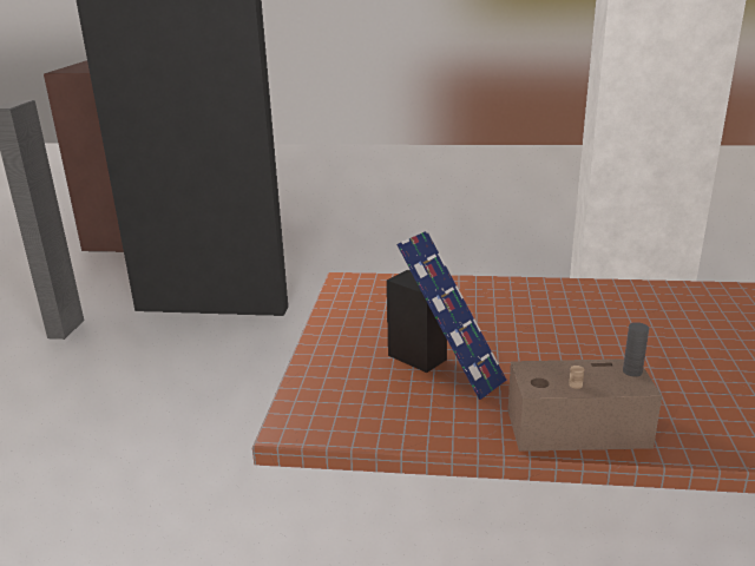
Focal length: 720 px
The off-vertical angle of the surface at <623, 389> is 90 degrees.
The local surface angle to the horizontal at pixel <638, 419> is 90 degrees.
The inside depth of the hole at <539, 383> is 1.1 cm.
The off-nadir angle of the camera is 65 degrees.
